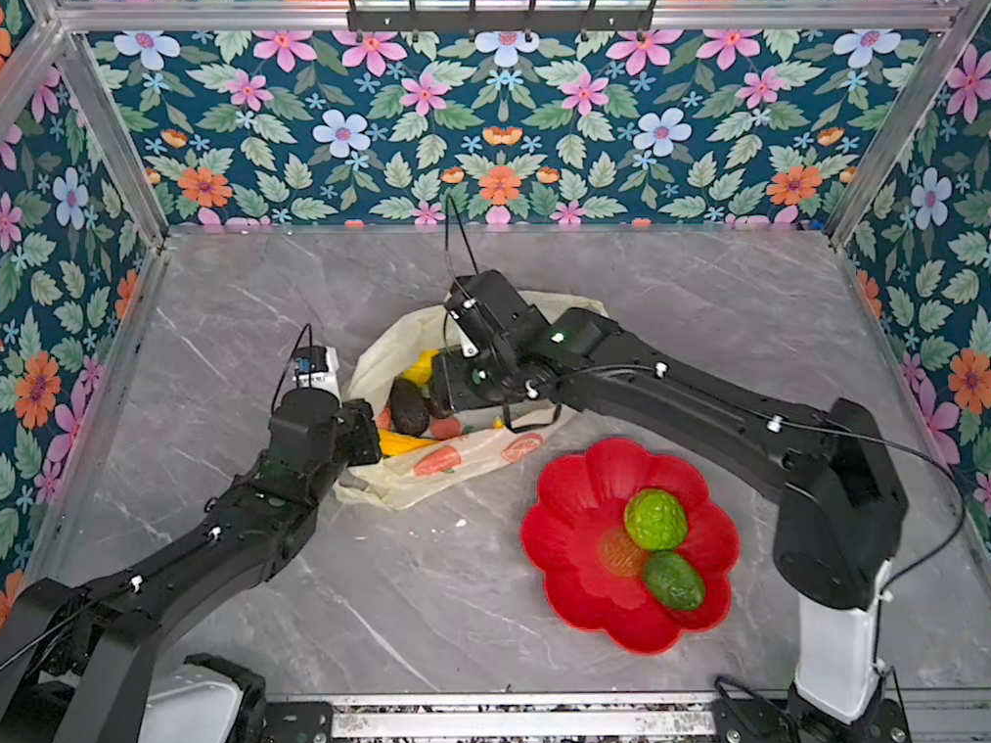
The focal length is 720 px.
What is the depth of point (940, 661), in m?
0.810
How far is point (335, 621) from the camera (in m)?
0.841
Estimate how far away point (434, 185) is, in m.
1.203
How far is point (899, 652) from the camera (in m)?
0.818
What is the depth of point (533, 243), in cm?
122.3
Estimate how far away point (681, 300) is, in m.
1.144
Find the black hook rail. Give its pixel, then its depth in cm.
(473, 20), 93.9 cm
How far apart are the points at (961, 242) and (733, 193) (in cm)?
34.3
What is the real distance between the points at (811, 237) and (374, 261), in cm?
75.1
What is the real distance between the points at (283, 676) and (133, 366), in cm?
51.5
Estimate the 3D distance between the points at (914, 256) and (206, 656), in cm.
108.9
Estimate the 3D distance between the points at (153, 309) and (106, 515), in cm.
34.5
